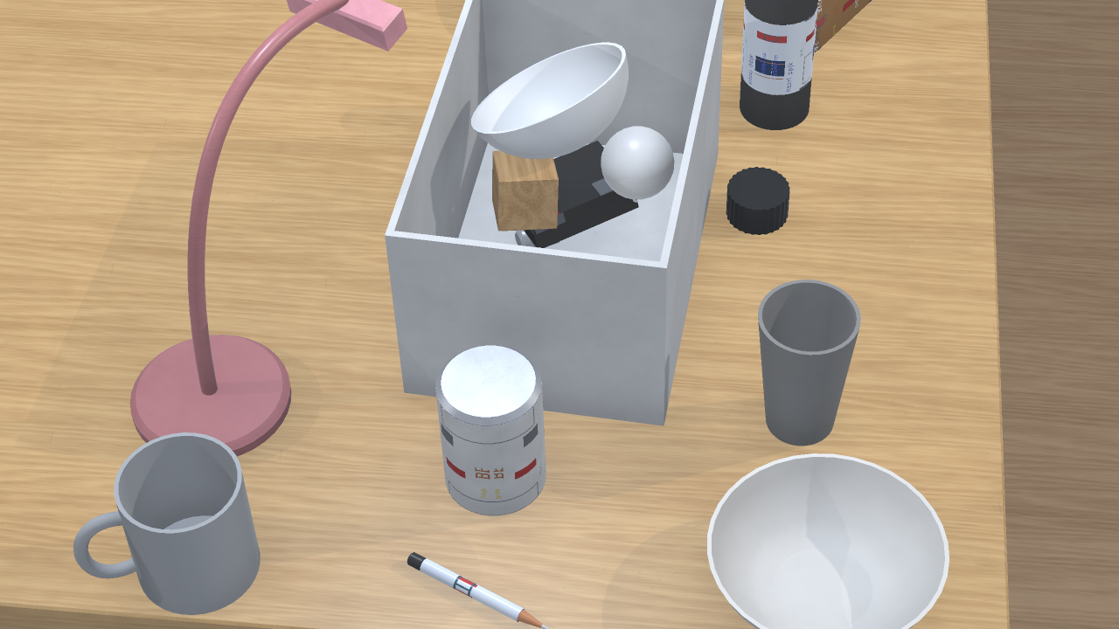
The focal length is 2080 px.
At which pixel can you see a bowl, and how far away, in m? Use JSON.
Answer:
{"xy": [827, 546], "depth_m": 1.475}

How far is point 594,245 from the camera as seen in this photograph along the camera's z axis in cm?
168.6

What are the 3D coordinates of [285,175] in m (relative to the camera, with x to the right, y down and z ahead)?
(-0.231, -0.117, 1.755)

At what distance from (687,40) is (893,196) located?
0.22 m

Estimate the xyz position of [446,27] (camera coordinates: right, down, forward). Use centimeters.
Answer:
(-10.2, -25.9, 188.2)

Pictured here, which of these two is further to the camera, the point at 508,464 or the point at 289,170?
the point at 289,170

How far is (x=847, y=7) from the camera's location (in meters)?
1.85

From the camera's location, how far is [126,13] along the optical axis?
190.7 centimetres

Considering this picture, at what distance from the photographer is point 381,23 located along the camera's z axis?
150.1cm

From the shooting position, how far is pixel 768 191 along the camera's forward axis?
1.69 metres

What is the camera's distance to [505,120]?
1.63 metres

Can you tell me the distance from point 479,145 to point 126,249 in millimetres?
302

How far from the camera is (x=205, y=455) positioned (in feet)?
4.77

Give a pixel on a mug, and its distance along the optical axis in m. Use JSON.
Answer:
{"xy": [177, 500], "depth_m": 1.489}

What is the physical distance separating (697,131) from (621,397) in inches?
8.04

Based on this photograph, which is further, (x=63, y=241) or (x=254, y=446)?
(x=63, y=241)

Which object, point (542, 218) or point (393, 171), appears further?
point (393, 171)

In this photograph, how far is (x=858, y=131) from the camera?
177.4 cm

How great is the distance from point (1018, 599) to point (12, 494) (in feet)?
4.50
